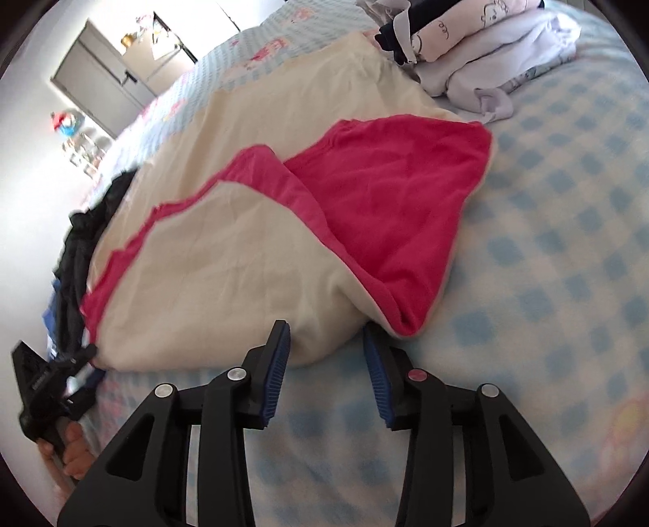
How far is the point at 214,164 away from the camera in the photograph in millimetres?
265

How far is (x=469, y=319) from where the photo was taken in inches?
3.59

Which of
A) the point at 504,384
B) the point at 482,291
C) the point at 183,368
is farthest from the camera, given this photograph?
the point at 183,368

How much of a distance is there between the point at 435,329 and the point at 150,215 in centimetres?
34.1

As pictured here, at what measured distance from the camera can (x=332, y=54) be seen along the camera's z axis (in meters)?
0.297

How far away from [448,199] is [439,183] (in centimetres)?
1.2

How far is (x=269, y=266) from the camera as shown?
149 millimetres

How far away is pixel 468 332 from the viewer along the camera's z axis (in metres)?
0.089

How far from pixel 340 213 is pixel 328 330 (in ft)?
0.226

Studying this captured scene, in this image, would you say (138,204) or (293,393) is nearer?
(293,393)

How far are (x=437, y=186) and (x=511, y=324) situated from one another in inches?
3.07

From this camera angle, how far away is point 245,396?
70 millimetres

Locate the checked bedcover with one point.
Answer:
[560,242]

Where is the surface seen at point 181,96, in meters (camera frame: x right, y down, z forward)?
(-0.492, -0.588, 0.609)

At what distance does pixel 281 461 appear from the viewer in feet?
0.320

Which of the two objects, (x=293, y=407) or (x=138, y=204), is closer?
(x=293, y=407)

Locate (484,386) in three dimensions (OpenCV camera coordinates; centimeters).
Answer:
(5.5, 4.1, 6.4)

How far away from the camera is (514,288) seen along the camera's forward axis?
0.283ft
